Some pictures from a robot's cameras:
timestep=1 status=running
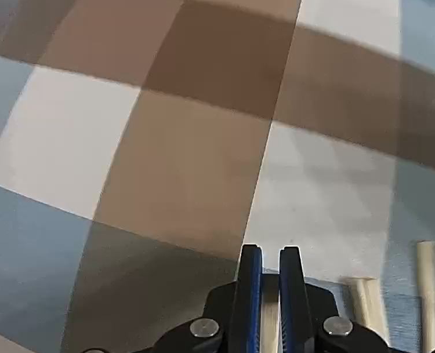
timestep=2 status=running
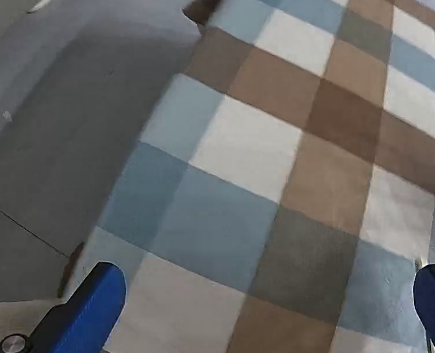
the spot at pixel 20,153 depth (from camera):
0.565 metres
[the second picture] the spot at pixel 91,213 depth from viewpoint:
0.553 metres
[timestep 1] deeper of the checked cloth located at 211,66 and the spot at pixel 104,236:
the checked cloth located at 211,66
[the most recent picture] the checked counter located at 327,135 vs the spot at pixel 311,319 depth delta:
0.059 metres
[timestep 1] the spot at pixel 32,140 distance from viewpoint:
0.158 metres
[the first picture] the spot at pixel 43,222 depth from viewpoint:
0.147 metres
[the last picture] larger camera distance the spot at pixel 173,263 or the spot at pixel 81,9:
the spot at pixel 81,9
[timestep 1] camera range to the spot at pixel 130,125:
0.161 metres
